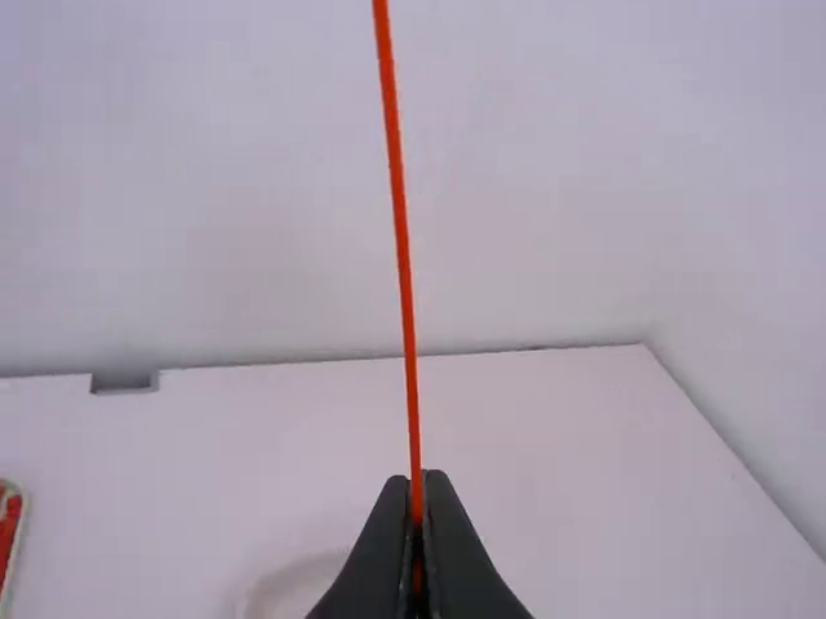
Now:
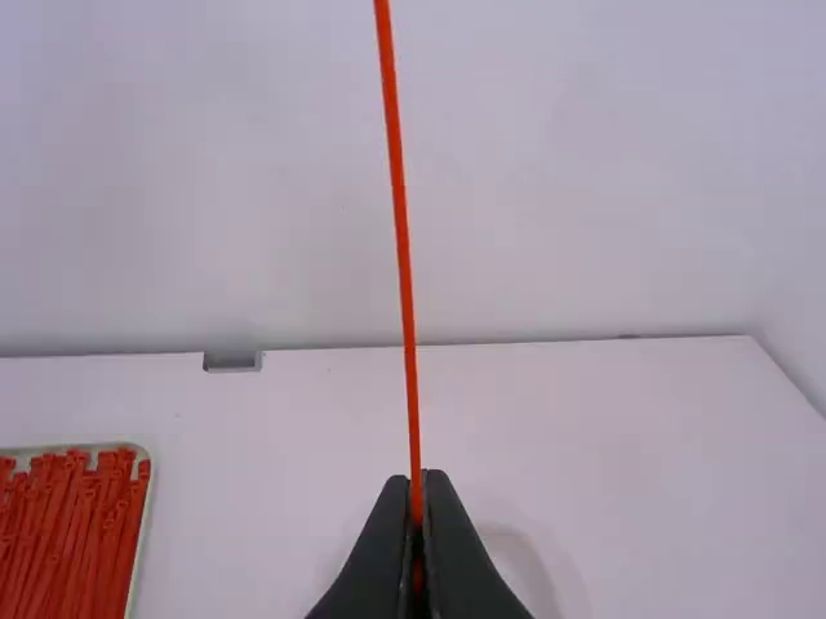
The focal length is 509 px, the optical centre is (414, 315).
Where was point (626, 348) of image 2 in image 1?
[534, 359]
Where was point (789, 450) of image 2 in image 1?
[679, 450]
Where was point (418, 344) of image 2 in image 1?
[332, 359]
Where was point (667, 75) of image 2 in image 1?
[563, 99]
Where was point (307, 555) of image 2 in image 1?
[206, 589]
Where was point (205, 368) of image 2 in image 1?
[93, 391]
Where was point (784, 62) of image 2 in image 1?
[662, 95]
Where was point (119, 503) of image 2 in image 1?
out of view
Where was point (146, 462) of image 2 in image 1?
[16, 498]
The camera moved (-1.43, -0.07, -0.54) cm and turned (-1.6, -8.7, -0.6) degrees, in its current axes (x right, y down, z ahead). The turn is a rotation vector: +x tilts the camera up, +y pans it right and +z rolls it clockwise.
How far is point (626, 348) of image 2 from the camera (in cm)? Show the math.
In image 1: (534, 359)
Lens distortion: small
Without the rotation = (534, 359) rotated by (1.6, 8.7, 0.6) degrees = (619, 348)
Parallax in x = 619 - 626 = -7 px, too small to triangulate
Estimated depth ≈ 74.3 cm
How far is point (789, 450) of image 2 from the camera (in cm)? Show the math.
In image 1: (679, 450)
Lens distortion: small
Without the rotation = (679, 450) rotated by (1.6, 8.7, 0.6) degrees = (782, 451)
Parallax in x = 782 - 789 = -7 px, too small to triangulate
Estimated depth ≈ 66.1 cm
